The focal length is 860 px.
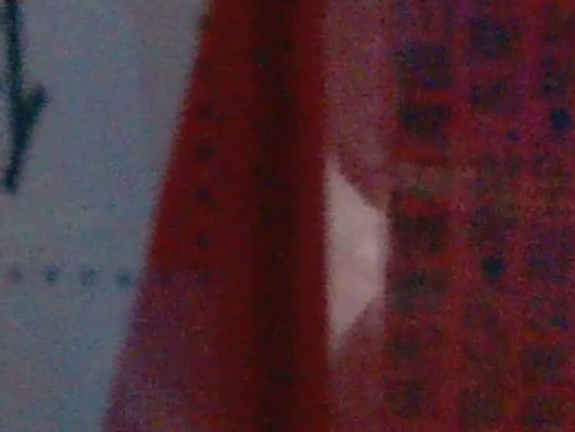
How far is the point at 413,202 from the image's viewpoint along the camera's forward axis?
0.139ft

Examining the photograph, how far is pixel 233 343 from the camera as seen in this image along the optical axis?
4.5 cm

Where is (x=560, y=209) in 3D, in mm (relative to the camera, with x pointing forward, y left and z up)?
(44, -14, 0)

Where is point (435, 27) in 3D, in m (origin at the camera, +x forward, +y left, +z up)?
(0.042, -0.007, 0.009)

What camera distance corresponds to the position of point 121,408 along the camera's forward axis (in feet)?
0.14

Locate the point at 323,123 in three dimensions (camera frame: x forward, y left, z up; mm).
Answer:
(43, -2, 4)

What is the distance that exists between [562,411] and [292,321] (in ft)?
0.05

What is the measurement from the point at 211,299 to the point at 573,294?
1.9 centimetres

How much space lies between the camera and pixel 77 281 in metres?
0.04

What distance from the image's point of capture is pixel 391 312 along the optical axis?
0.139ft

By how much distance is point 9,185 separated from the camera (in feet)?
0.14

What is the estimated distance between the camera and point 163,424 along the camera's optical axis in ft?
0.14

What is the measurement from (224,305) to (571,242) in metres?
0.02

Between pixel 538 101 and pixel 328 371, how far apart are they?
17 millimetres

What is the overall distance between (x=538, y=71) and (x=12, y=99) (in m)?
0.03

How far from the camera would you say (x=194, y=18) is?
43 millimetres

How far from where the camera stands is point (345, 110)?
0.04m
